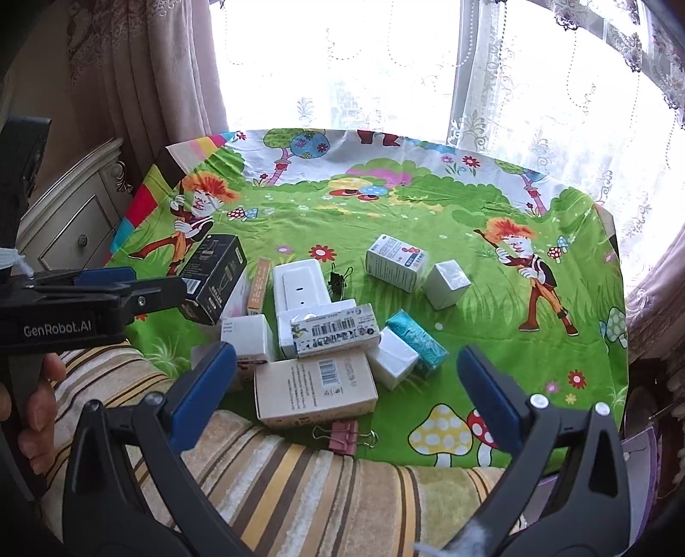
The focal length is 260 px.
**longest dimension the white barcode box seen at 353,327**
I'd say 73 mm.

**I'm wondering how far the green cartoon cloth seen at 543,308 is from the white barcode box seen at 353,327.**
approx 290 mm

